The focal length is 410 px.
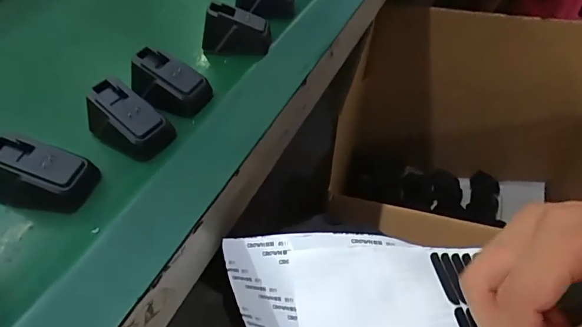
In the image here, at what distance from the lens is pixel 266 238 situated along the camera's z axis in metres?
0.28

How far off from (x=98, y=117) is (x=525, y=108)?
3.889ft

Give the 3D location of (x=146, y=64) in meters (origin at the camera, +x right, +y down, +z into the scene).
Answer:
(-0.126, -0.087, 0.359)

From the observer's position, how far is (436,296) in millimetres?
264

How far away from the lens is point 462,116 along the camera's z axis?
111.1 centimetres

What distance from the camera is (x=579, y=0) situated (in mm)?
1334

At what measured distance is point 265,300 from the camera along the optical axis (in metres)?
0.29

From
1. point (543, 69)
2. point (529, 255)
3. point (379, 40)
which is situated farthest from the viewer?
point (543, 69)

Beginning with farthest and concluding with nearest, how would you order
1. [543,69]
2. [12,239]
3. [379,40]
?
[543,69] → [379,40] → [12,239]

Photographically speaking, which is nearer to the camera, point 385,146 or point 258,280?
point 258,280

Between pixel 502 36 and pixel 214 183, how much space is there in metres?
0.96

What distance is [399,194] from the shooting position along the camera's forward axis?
96.5 centimetres

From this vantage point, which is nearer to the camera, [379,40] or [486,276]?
[486,276]

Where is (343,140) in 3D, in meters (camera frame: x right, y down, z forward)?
(0.130, -0.057, 1.023)

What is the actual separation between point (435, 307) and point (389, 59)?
2.396ft

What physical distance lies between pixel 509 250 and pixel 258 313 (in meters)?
0.17

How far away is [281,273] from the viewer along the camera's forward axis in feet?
0.90

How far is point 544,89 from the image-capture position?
115.5 centimetres

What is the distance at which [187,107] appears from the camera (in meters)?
0.36

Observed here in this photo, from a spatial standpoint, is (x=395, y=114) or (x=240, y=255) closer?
(x=240, y=255)

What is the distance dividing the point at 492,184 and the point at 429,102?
0.825ft

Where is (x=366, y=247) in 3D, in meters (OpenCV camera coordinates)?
(0.051, 0.056, 0.276)

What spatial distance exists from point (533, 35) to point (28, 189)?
115.7 centimetres
